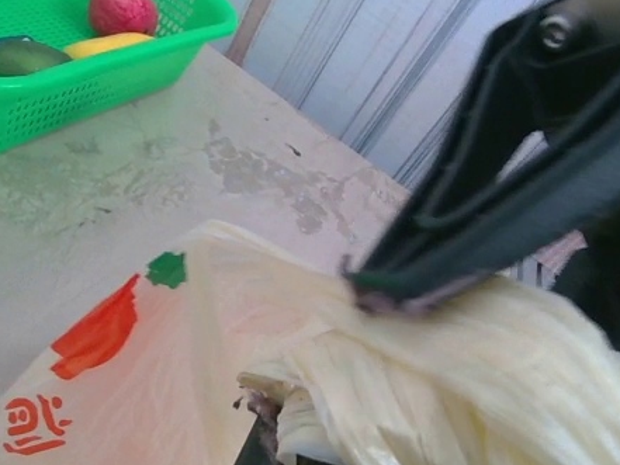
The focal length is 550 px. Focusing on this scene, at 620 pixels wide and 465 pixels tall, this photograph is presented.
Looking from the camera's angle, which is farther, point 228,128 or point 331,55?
point 331,55

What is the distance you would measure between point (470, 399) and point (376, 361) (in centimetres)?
1.8

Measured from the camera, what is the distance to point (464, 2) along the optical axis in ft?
2.17

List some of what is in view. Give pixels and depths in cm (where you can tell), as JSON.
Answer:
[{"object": "red round fruit", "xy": [124, 9], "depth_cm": 55.2}, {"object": "yellow banana", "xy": [110, 44]}]

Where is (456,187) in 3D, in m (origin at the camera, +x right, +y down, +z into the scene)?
(0.032, -0.010, 0.121)

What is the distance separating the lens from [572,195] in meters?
0.10

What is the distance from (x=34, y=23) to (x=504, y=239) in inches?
23.17

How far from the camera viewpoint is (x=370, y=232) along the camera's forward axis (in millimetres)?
606

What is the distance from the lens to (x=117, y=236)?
16.32 inches

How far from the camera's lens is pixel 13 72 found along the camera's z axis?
0.40 meters

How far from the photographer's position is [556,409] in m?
0.09

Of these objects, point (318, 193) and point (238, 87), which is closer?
point (318, 193)

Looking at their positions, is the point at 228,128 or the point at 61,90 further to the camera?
the point at 228,128

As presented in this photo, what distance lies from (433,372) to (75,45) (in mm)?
486

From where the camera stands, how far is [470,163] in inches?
4.95

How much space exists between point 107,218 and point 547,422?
387 mm

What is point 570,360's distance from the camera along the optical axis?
3.95 inches

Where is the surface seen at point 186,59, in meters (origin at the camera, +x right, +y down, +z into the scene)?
(-0.127, -0.177, 0.558)
